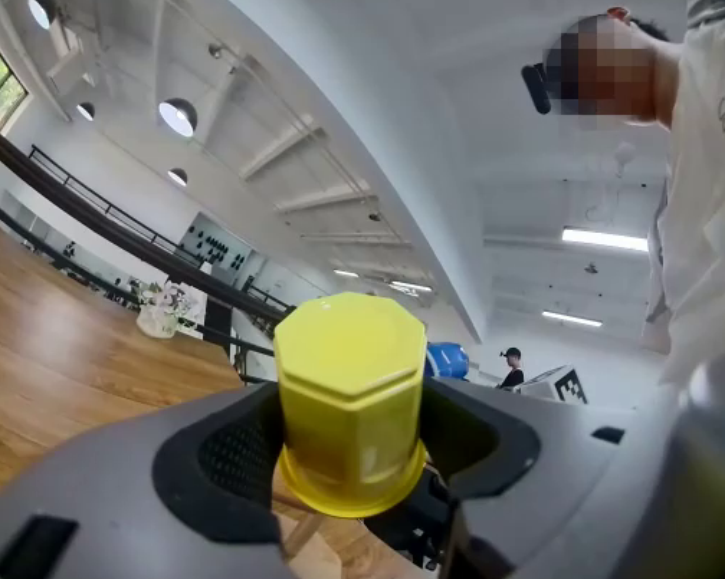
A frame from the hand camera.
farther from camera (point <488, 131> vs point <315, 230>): point <315, 230>
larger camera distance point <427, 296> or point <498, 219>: point <427, 296>
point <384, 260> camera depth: 6.20 meters
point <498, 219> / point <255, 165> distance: 5.44 meters
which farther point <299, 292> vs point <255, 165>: point <299, 292>
